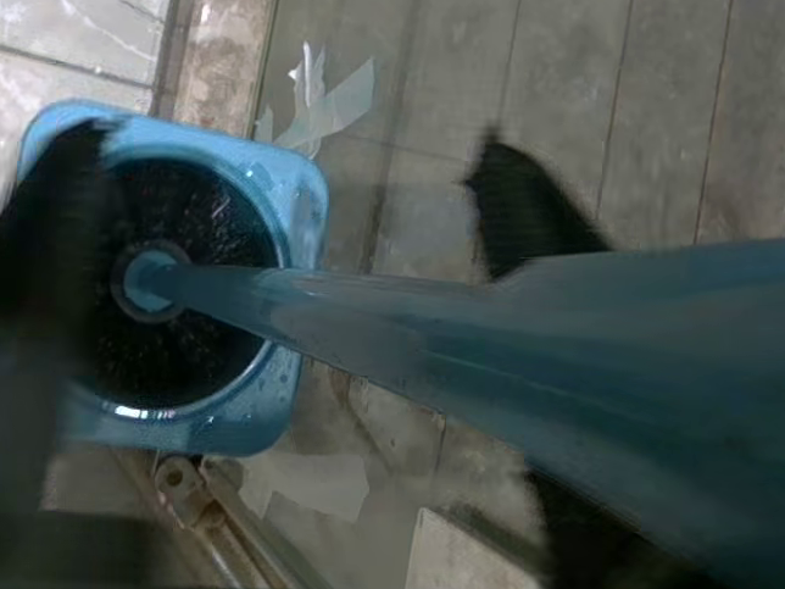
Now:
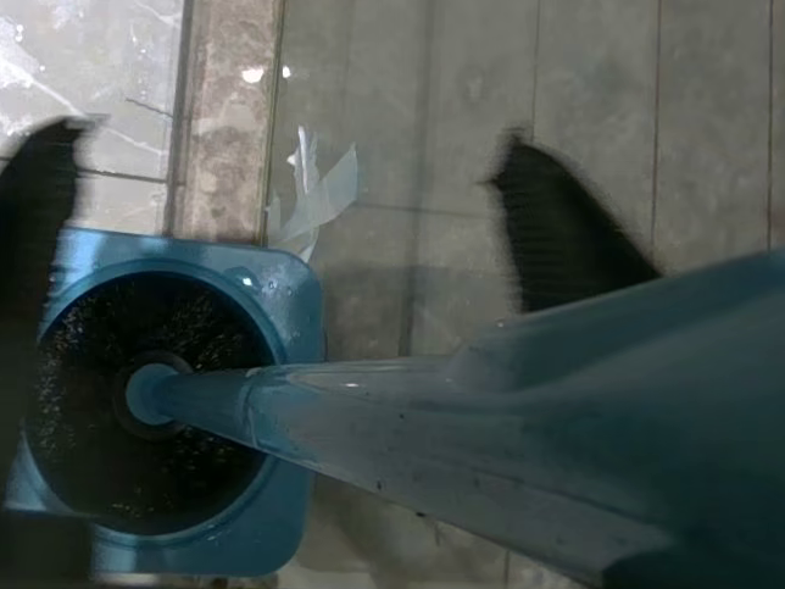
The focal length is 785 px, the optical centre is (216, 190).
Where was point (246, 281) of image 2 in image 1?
[260, 177]
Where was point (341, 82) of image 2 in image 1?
[337, 8]
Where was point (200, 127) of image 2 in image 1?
[197, 34]
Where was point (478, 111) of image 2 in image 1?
[459, 55]
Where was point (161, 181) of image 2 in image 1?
[147, 87]
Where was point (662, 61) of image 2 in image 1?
[630, 31]
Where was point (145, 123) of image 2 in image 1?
[137, 27]
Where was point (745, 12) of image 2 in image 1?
out of view
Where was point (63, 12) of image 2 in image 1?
out of view
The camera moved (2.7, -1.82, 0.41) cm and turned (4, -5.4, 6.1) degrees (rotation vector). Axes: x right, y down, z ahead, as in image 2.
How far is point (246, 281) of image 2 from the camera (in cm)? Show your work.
Same point in image 1: (260, 177)
Lens distortion: small
Corrected for the turn = (260, 177) rotated by (-4, 5.4, -6.1) degrees = (336, 223)
Disparity in x = 336 - 246 = 90 px
Pixels from centre = 336 - 216 = 120 px
Depth = (focal length * move right - pixels from centre * move ahead) / disparity = (785 * 2.7 - 120 * 0.41) / 90 = (2119.5 - 49.2) / 90 = 2070.3 / 90 = 23.0 cm
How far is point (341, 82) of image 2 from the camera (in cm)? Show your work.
Same point in image 1: (337, 8)
Lens distortion: small
Corrected for the turn = (337, 8) rotated by (-4, 5.4, -6.1) degrees = (394, 46)
Disparity in x = 394 - 341 = 53 px
Pixels from centre = 394 - 216 = 178 px
Depth = (focal length * move right - pixels from centre * move ahead) / disparity = (785 * 2.7 - 178 * 0.41) / 53 = (2119.5 - 72.98) / 53 = 2046.52 / 53 = 38.6 cm
